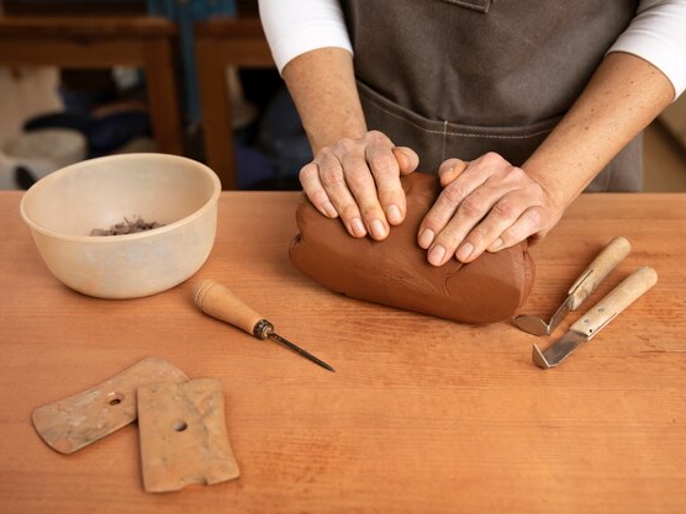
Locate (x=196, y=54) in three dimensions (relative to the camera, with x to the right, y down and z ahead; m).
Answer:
(-0.50, -0.69, 2.42)

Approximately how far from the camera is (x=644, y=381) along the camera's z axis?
802 millimetres

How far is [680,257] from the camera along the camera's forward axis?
3.35 ft

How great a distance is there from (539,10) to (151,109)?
1.81 m

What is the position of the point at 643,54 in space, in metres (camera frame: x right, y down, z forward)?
(0.46, -0.31, 1.06)

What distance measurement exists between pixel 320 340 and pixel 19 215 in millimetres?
574

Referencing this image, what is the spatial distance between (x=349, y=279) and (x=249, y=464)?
29 centimetres

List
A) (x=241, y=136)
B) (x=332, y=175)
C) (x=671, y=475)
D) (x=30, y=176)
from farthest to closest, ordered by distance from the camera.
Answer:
1. (x=241, y=136)
2. (x=30, y=176)
3. (x=332, y=175)
4. (x=671, y=475)

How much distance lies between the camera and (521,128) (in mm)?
1232

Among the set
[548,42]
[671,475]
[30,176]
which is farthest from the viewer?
[30,176]

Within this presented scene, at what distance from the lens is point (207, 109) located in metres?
2.50

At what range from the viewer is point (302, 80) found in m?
1.16

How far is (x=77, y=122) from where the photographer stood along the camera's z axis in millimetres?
3038

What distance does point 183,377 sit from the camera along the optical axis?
803 millimetres

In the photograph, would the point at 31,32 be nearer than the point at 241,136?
Yes

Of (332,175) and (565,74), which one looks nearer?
(332,175)

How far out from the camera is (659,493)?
2.21 ft

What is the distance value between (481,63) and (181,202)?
0.54 m

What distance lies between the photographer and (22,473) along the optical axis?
694 mm

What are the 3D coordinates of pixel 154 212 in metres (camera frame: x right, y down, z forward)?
(-0.29, -0.07, 1.07)

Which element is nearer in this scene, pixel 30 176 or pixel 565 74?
pixel 565 74

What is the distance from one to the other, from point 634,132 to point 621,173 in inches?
10.5

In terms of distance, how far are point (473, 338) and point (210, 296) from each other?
1.10 feet
